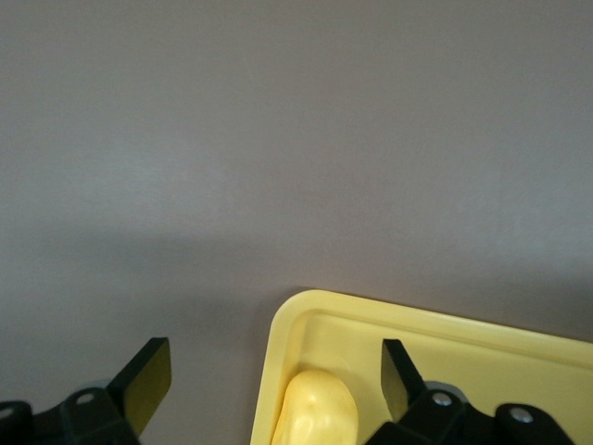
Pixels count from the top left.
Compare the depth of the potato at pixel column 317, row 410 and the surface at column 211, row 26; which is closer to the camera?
The potato at pixel column 317, row 410.
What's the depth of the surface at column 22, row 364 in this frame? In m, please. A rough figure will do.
Approximately 0.35 m.
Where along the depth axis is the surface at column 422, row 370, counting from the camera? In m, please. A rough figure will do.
Approximately 0.29 m.
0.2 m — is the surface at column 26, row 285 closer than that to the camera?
No.
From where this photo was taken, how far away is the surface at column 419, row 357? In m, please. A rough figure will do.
Approximately 0.29 m.
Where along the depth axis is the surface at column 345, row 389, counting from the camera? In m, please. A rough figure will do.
Approximately 0.28 m.
